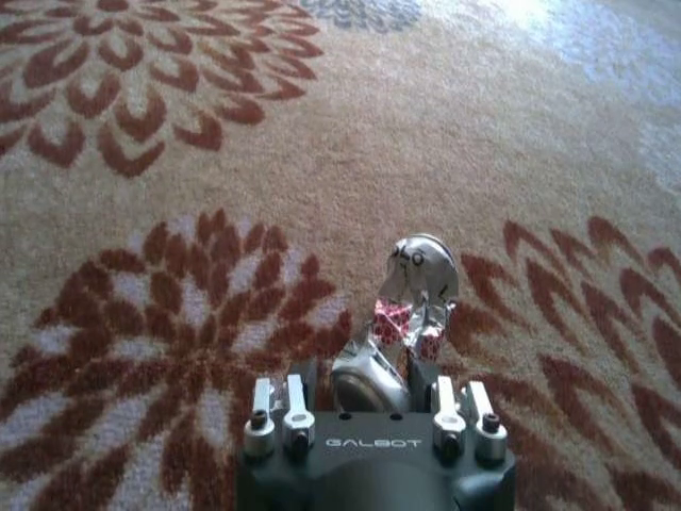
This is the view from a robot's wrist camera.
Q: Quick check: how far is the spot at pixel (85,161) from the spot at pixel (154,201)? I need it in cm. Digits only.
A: 7.2
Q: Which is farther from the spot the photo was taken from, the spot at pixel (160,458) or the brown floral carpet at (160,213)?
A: brown floral carpet at (160,213)
